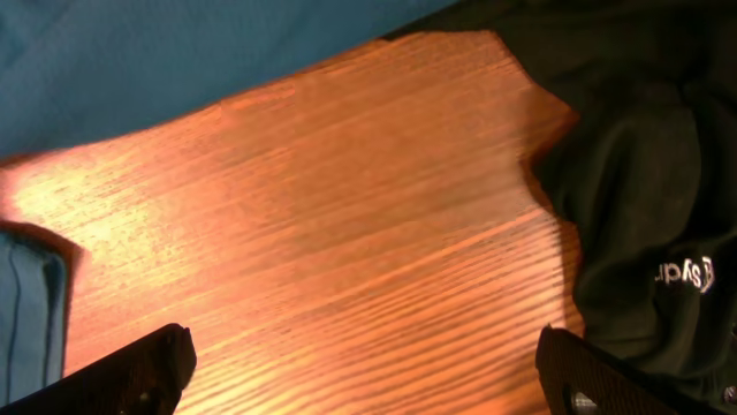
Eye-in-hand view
Given 40 cm, is the point at (x=395, y=170) nearer the camera than that?
Answer: Yes.
Looking at this photo, what's the depth of the point at (x=82, y=82)? Round it. Answer in a sentence.
Answer: The distance from the camera to the point at (x=82, y=82) is 21 cm.
What is the Euclidean distance between the point at (x=351, y=17) and the point at (x=723, y=287)? Round it. Answer in a sentence.
Answer: The actual distance between the point at (x=351, y=17) and the point at (x=723, y=287) is close to 27 cm.
Work out how far the point at (x=456, y=190) is from the camera's viewpoint. Round it. Answer in a sentence.
Answer: The point at (x=456, y=190) lies at roughly 22 cm from the camera.
how far away is the point at (x=351, y=17) from the camera in this shot
Round it. Answer in a sentence.
Answer: The camera is separated from the point at (x=351, y=17) by 21 cm.
How far is the point at (x=636, y=84) from where the picture was taken? Round it. Answer in a sentence.
Answer: The point at (x=636, y=84) appears at a camera distance of 20 cm.
How far is the point at (x=723, y=287) from me, looking through this camera? Round it. Answer in a sentence.
Answer: From where the picture was taken, the point at (x=723, y=287) is about 22 cm away.
